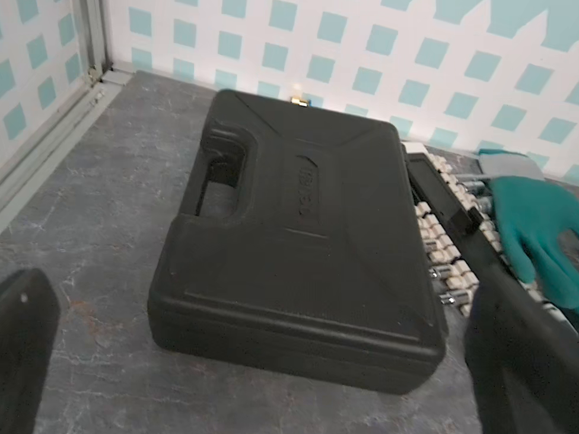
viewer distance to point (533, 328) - 8.4 centimeters
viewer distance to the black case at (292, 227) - 31.0 centimeters
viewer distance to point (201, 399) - 27.8 centimeters
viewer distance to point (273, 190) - 33.2 centimeters
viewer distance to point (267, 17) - 45.8 centimeters
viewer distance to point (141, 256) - 38.4 centimeters
